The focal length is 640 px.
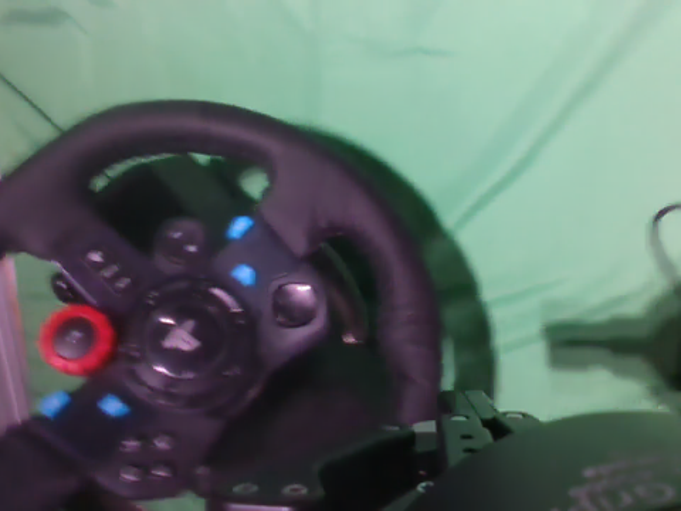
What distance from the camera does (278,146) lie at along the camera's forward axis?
0.367m

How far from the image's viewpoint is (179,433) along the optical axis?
33.1 cm

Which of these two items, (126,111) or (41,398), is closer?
(126,111)

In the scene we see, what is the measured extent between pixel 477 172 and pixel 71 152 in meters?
0.240

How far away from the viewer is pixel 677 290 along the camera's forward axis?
37.2cm

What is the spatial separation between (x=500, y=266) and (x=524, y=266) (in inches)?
0.62

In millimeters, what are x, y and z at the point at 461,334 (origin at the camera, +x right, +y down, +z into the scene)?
(84, 55, 443)

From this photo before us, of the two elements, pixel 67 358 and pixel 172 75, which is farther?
pixel 172 75

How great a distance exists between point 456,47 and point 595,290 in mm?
173

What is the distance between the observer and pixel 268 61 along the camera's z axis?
18.32 inches

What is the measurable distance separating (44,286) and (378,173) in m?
0.379

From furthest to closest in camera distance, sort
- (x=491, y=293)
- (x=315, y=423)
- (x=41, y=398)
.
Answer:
(x=41, y=398)
(x=491, y=293)
(x=315, y=423)

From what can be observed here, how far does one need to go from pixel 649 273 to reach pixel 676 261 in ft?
0.052

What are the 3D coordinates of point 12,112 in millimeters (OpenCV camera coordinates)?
(-298, -130, 593)

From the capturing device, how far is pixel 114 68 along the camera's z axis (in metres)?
0.536

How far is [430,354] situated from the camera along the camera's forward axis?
1.114 ft

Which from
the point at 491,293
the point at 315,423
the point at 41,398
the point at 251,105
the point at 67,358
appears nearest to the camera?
the point at 67,358

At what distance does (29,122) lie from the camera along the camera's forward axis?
1.928ft

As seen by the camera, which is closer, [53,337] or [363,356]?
[53,337]

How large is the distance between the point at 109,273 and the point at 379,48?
221mm

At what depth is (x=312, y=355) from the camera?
0.395 m

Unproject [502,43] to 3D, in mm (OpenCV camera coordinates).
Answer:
(97, -127, 384)

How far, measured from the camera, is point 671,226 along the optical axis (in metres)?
0.365
